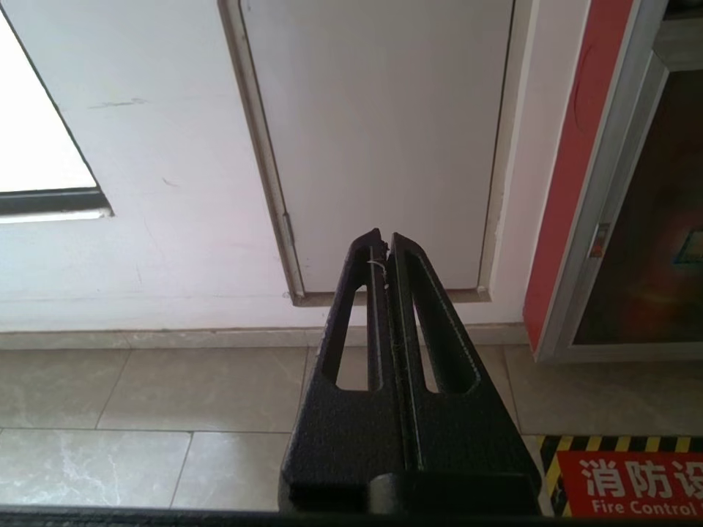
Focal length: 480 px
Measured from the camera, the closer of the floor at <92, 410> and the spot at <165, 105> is the spot at <165, 105>.
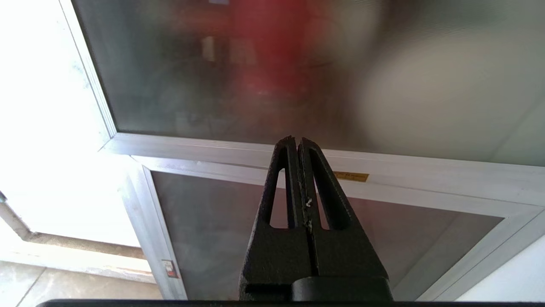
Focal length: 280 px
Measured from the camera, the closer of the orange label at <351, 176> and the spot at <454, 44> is the spot at <454, 44>.
